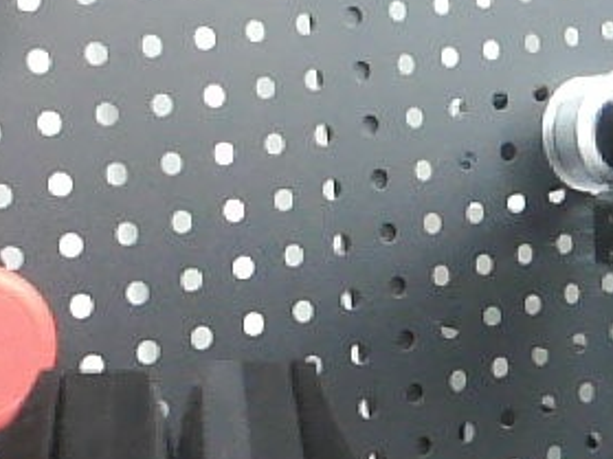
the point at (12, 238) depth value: 10.2 inches
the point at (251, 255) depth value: 11.6 inches
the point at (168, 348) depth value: 11.1 inches
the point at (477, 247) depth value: 13.4 inches
